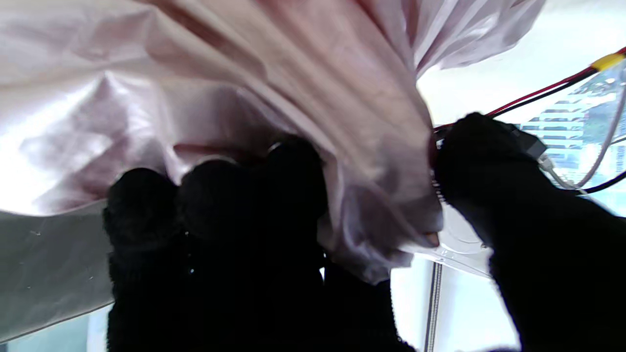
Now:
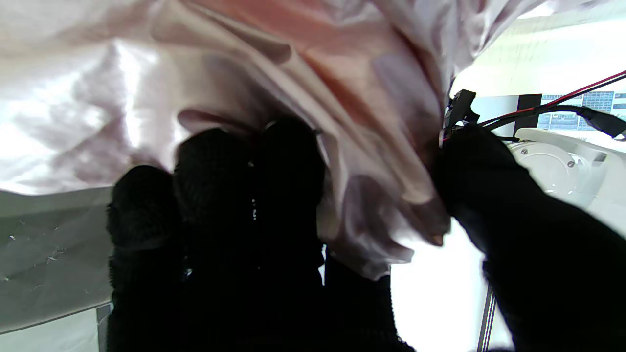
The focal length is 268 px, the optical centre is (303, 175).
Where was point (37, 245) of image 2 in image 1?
out of view
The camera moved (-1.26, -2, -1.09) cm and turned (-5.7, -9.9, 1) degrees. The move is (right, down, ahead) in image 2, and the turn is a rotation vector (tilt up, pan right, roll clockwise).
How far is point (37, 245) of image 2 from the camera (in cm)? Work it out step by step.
Same point in image 1: out of view, so can't triangulate
Depth ≈ 37.7 cm
